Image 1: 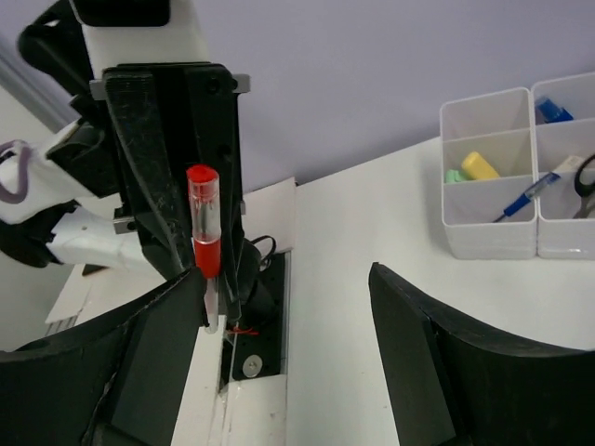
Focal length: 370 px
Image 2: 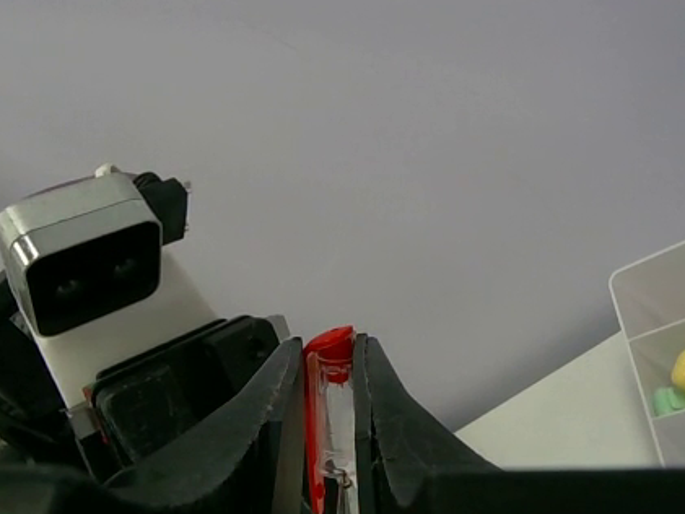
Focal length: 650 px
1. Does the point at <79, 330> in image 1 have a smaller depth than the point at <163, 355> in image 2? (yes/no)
yes
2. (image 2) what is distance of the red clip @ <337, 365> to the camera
around 143 mm
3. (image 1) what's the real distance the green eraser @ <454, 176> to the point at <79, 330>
around 431 mm
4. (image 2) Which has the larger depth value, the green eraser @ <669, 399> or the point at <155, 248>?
the green eraser @ <669, 399>
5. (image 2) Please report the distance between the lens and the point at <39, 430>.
around 276 mm
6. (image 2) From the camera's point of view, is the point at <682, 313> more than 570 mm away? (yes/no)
no
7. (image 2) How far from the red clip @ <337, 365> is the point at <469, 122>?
around 439 mm
